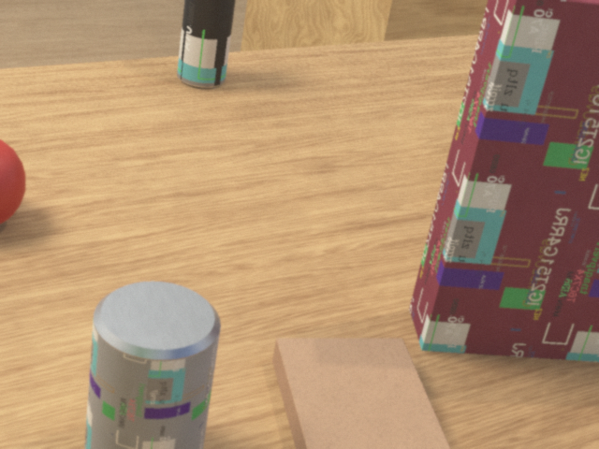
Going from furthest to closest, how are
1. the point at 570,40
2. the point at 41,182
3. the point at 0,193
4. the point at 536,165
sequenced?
the point at 41,182, the point at 0,193, the point at 536,165, the point at 570,40

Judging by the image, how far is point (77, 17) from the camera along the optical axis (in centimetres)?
312.1

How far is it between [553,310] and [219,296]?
256mm

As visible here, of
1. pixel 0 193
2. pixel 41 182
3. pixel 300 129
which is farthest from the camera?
pixel 300 129

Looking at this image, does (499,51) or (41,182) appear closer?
(499,51)

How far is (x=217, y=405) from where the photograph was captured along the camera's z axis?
0.729m

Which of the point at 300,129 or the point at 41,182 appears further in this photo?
the point at 300,129

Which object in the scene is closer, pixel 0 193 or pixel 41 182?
pixel 0 193

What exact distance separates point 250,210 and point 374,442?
323mm

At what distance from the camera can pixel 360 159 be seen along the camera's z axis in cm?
107.4

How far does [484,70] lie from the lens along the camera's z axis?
28.45 inches

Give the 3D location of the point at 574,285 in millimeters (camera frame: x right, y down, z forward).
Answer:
(204, 46, 797)

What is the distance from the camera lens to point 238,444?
69.9cm

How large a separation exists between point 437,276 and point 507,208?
76mm

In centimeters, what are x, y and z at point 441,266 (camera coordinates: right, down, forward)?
(10.4, 3.0, 78.4)

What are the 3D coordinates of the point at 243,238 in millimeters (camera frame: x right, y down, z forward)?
(-48, 12, 914)

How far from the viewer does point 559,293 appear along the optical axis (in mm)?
799

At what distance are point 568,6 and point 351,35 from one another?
4.383 feet

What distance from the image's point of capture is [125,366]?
59.9 centimetres

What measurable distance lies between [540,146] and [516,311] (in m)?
0.140

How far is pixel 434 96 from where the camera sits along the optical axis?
123.8 cm

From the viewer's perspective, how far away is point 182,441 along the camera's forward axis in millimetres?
637

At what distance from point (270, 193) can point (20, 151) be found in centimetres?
23.3
